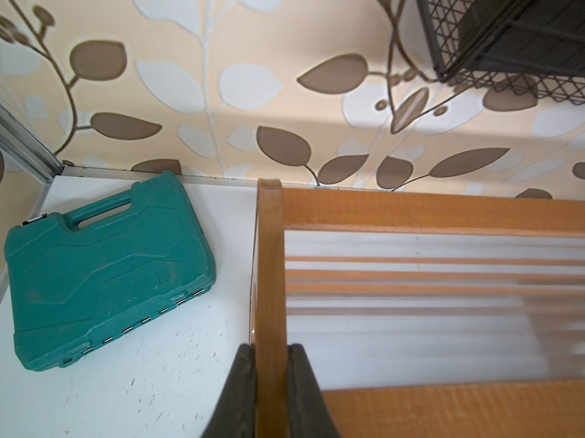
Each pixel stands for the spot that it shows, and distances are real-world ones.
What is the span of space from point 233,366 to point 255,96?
1.053 ft

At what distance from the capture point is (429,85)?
332mm

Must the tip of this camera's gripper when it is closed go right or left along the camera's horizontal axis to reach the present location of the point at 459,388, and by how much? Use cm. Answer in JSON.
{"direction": "right", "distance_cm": 7.6}

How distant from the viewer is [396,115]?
1.216 ft

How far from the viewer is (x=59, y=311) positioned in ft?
0.92

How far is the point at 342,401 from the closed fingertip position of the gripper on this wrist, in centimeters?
3.3

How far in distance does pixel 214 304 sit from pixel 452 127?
0.45 meters

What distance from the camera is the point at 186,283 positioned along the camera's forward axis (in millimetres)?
322

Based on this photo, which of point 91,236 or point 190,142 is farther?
point 190,142

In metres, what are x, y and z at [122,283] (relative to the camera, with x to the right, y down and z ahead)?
(-0.227, 0.080, 0.306)

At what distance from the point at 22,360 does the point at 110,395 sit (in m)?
0.11

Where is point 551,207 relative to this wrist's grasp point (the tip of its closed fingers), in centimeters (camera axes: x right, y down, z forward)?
(15.2, -5.7, 5.5)

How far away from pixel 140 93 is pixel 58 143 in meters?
0.21

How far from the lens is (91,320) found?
11.16 inches

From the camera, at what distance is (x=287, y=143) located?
1.341 ft

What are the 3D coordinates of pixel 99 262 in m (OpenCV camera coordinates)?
(-0.262, 0.055, 0.310)

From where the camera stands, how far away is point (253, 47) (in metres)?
0.27

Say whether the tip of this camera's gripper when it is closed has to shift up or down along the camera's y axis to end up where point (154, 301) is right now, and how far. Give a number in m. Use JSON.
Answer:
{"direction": "down", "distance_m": 0.052}

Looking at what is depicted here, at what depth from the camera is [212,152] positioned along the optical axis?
16.35 inches

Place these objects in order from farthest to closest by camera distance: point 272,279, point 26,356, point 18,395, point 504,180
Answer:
point 504,180 → point 18,395 → point 26,356 → point 272,279

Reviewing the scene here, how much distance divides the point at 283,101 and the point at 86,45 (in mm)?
238

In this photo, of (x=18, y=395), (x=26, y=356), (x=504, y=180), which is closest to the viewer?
(x=26, y=356)

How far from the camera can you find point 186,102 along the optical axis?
329mm

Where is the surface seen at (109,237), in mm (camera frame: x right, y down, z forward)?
(-261, 24, 325)

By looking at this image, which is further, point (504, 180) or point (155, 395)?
point (504, 180)

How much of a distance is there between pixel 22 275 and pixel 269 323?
1.304 ft

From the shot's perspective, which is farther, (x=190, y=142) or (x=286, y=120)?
(x=190, y=142)
